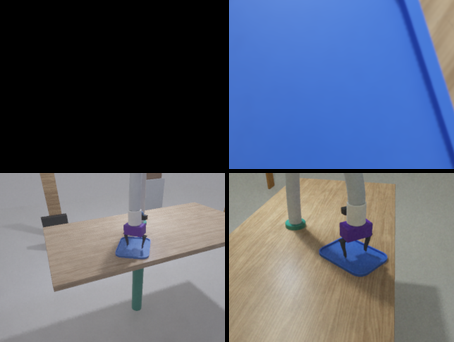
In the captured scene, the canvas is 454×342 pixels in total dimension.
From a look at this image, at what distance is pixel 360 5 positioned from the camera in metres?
0.133

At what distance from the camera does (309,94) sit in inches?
5.16

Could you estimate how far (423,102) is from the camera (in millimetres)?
136

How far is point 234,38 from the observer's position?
5.03 inches

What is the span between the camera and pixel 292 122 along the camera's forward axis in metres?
0.130

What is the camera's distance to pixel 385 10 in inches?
5.26

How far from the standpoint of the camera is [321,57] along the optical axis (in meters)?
0.131

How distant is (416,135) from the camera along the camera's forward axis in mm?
136

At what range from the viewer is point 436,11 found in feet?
0.455
